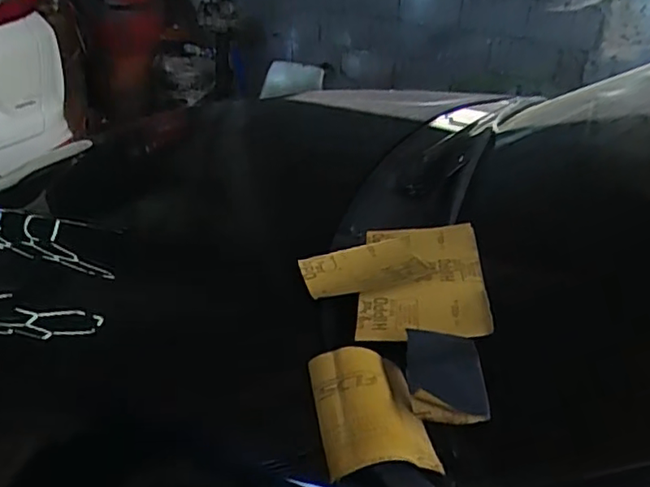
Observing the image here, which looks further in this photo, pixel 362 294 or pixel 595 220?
pixel 595 220

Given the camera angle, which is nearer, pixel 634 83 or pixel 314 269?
pixel 314 269

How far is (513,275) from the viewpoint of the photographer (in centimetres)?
112.0

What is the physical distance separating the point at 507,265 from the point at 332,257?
468 mm

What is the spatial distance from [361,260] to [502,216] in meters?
0.430

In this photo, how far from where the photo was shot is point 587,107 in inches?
54.58

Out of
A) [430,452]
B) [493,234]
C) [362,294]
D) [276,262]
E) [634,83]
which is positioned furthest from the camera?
[634,83]

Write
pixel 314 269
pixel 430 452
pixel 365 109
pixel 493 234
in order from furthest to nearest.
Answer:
1. pixel 365 109
2. pixel 493 234
3. pixel 314 269
4. pixel 430 452

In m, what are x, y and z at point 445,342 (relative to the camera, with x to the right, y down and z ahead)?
(0.122, 0.100, 0.602)

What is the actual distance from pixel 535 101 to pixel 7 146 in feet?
6.623

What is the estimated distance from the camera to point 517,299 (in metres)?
1.138

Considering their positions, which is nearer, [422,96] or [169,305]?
[169,305]

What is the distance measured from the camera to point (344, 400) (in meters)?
0.556

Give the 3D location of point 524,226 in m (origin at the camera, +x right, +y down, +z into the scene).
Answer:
(0.377, -0.033, 1.129)

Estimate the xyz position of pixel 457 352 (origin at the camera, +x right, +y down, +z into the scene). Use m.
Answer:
(0.131, 0.108, 0.590)

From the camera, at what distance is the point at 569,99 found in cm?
141.5

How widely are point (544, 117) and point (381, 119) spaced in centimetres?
43.2

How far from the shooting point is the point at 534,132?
134.3 centimetres

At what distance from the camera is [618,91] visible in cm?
137.9

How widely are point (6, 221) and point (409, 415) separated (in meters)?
0.757

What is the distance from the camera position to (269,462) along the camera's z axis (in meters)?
1.126

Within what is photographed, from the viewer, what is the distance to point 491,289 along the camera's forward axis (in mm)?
1133

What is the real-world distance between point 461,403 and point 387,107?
47.84 inches
